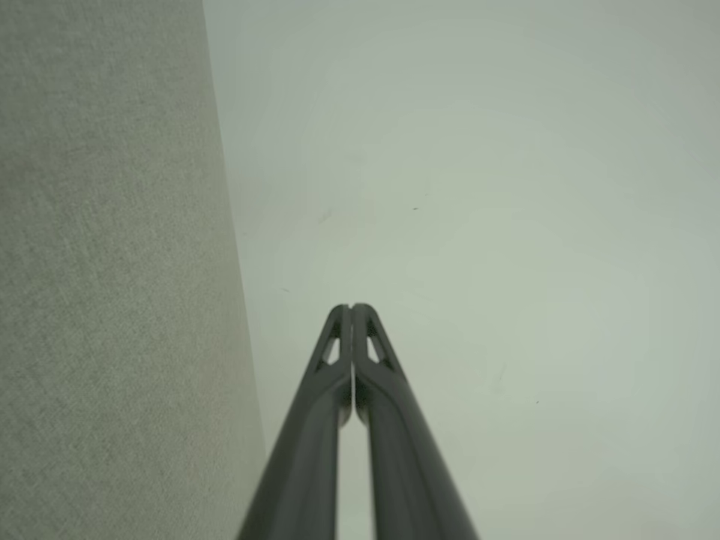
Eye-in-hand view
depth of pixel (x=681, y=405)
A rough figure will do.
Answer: ~80 cm
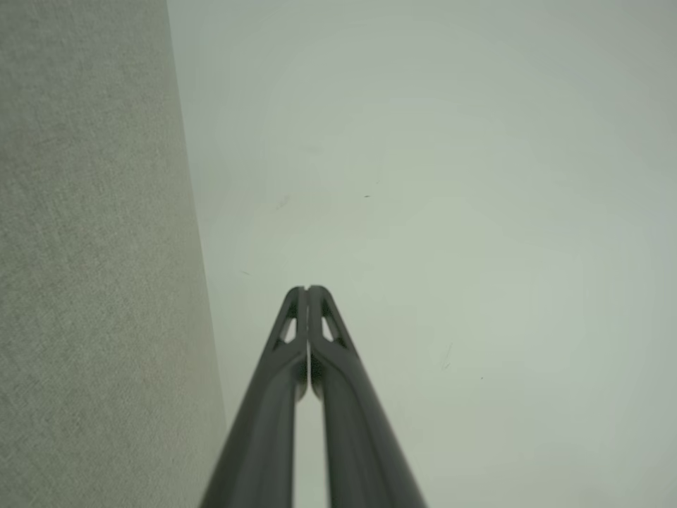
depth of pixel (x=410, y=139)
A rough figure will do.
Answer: ~59 cm
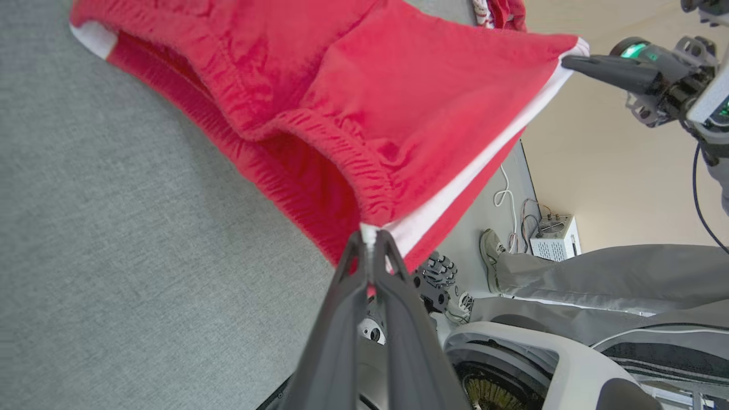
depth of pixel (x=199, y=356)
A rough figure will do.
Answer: ~16 cm
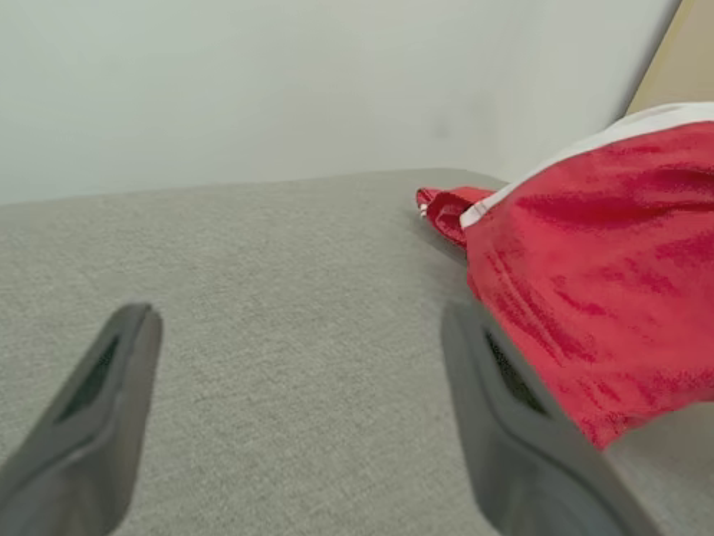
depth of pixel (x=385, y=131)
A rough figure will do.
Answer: ~85 cm
